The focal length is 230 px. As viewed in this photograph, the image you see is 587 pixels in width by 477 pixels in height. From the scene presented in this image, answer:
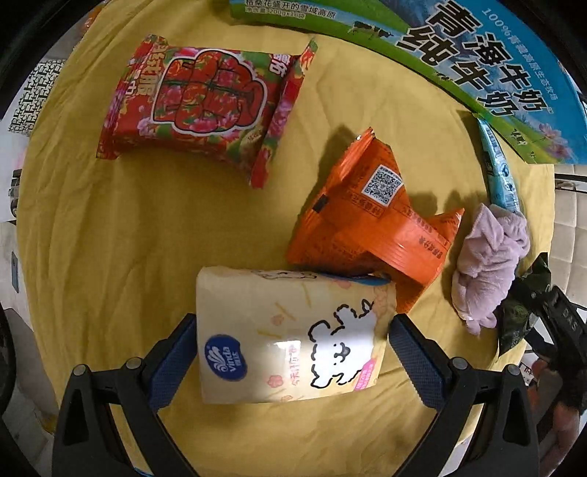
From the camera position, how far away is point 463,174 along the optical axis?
141 millimetres

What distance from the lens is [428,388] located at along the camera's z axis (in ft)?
0.205

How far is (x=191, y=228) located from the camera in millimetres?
119

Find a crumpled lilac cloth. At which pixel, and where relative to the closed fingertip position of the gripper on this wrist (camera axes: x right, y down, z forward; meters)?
[484,257], offset (0.145, -0.028, -0.004)

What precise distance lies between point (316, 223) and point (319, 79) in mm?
94

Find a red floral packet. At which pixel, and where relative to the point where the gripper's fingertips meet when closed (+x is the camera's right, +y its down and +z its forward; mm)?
(206, 106), offset (-46, -109, -37)

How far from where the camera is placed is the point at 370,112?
0.401 feet

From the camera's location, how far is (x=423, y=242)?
102 millimetres

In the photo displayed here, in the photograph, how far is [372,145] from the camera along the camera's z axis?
113 mm

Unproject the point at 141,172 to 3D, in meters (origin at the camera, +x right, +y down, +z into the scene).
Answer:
(-0.094, -0.047, 0.108)

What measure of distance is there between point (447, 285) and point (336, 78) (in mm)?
176

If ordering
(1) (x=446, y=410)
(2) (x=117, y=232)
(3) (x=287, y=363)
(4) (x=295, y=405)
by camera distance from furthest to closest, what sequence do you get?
1. (4) (x=295, y=405)
2. (2) (x=117, y=232)
3. (3) (x=287, y=363)
4. (1) (x=446, y=410)

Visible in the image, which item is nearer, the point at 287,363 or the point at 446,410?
the point at 446,410

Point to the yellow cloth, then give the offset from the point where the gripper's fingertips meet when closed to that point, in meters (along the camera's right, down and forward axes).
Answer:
(110, 239), offset (-0.121, -0.041, -0.019)

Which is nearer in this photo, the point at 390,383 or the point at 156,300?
the point at 156,300

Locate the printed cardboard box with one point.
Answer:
(477, 55)

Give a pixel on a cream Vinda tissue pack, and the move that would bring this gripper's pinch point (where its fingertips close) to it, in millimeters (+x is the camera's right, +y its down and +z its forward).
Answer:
(290, 330), offset (-2, -2, -45)

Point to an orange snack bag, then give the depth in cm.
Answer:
(371, 228), 10.3 cm

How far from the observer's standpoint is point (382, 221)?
0.332 feet

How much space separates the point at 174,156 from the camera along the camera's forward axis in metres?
0.110

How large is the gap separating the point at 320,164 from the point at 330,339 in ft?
0.310

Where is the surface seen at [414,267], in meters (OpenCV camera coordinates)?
(0.061, 0.010, 0.104)
